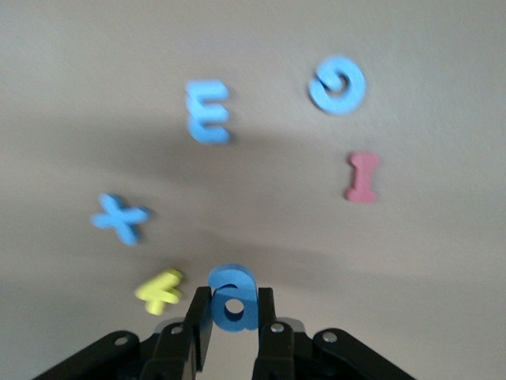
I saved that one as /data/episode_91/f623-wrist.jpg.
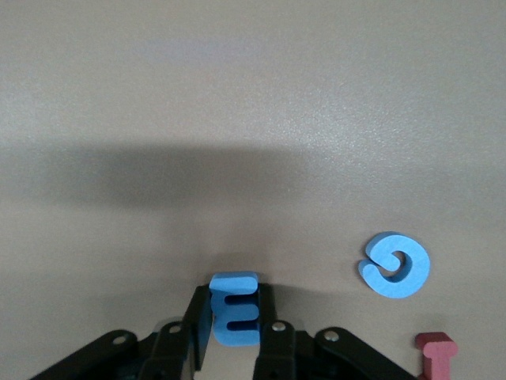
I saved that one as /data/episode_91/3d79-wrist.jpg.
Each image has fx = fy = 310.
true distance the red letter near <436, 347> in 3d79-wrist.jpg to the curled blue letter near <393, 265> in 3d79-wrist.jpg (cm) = 4.8
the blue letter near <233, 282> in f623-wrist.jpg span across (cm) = 2.2
